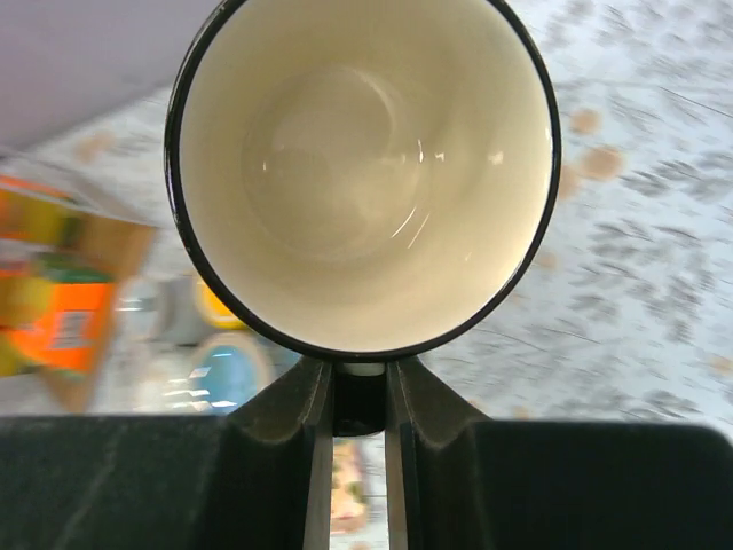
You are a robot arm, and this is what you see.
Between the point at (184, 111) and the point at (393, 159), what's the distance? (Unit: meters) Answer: 0.056 m
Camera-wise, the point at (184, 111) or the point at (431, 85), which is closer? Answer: The point at (184, 111)
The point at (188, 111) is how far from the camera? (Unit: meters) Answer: 0.090 m
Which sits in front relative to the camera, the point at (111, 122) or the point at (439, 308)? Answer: The point at (439, 308)
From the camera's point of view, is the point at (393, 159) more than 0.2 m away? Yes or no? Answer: No
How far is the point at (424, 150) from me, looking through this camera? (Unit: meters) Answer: 0.123 m
